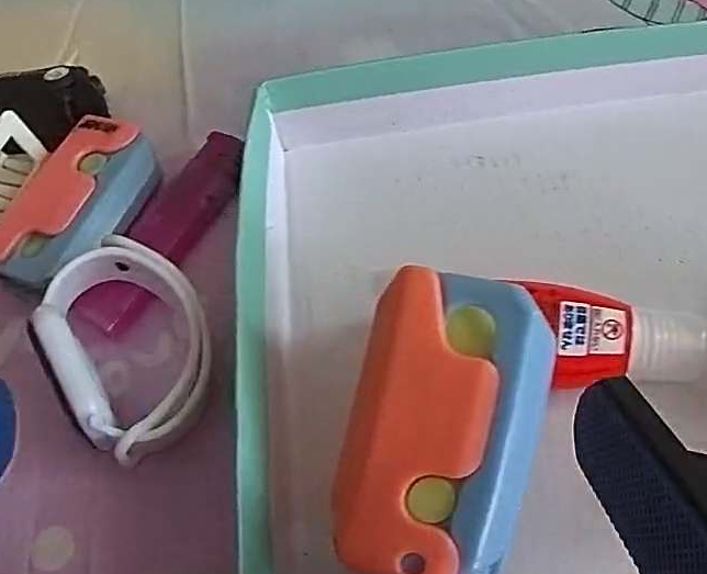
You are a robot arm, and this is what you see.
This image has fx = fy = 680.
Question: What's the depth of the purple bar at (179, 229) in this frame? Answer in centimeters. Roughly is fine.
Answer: approximately 21 cm

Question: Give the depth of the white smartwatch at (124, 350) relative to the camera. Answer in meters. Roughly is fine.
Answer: approximately 0.19 m

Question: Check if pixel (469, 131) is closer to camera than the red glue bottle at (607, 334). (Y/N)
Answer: N

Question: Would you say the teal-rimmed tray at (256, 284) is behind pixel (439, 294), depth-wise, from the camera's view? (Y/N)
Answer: Y

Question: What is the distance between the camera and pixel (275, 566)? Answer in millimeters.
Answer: approximately 153 mm

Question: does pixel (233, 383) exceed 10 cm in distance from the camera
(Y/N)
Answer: Y

